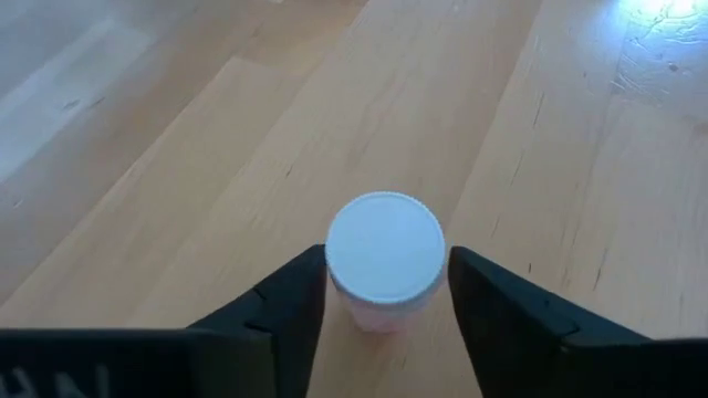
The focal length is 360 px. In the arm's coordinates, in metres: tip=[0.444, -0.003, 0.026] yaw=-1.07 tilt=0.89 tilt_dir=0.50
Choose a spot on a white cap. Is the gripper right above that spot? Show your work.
White cap: pixel (384, 248)
Spot straight below the gripper: (390, 264)
Gap right in the image ≈ -0.003 m
Gap up in the image ≈ -0.008 m, after correcting for the viewing angle (in raw pixels, the point is above the landing spot)
Image right, in the arm's axes = (cos(yaw), sin(yaw)) = (cos(-1.07), sin(-1.07)) = (0.480, -0.877)
Image up, in the arm's axes = (-sin(yaw), cos(yaw)) = (0.877, 0.480)
Move = gap right × image right + gap up × image up = -0.003 × (0.480, -0.877) + (-0.008) × (0.877, 0.480) = (-0.008, -0.001) m
Goal = tip + move = (0.444, -0.003) + (-0.008, -0.001) = (0.436, -0.004) m
Distance to move = √((-0.008)² + (-0.001)²) = 0.008 m
Lined up (within 0.02 m)? 0.008 < 0.02, so yes
